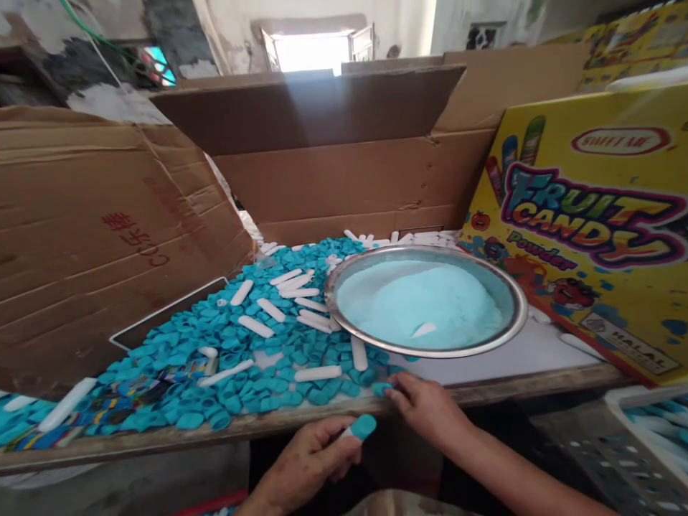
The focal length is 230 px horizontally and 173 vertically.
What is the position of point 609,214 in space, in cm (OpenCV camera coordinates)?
(38.3, -8.4, 32.3)

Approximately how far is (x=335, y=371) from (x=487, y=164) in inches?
26.25

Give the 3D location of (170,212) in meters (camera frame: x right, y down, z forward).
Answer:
(-0.331, -0.115, 0.432)

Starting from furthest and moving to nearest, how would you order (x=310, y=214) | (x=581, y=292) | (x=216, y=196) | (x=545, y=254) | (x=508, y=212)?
1. (x=310, y=214)
2. (x=216, y=196)
3. (x=508, y=212)
4. (x=545, y=254)
5. (x=581, y=292)

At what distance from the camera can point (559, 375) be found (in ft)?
1.180

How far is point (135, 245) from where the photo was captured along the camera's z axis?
1.289 ft

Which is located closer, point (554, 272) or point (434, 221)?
point (554, 272)

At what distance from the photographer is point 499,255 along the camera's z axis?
55.6 centimetres

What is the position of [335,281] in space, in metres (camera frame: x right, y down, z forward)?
(-0.018, 0.071, 0.511)

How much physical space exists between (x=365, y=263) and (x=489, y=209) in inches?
13.93

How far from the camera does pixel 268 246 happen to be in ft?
2.435

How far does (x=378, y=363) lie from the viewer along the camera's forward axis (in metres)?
0.405

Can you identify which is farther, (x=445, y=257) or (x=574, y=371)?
(x=445, y=257)

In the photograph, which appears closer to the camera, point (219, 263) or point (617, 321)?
point (617, 321)

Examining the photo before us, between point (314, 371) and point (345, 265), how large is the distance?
0.290m

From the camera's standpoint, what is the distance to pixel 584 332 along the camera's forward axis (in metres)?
0.402

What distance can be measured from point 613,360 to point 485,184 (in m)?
0.510

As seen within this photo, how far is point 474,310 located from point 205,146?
166.4cm

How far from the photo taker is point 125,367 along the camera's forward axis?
1.385ft

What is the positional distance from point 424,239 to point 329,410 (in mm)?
629

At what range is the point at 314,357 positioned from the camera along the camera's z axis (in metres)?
0.423

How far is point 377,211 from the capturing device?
0.672m

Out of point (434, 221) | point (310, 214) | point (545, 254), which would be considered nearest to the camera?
point (545, 254)
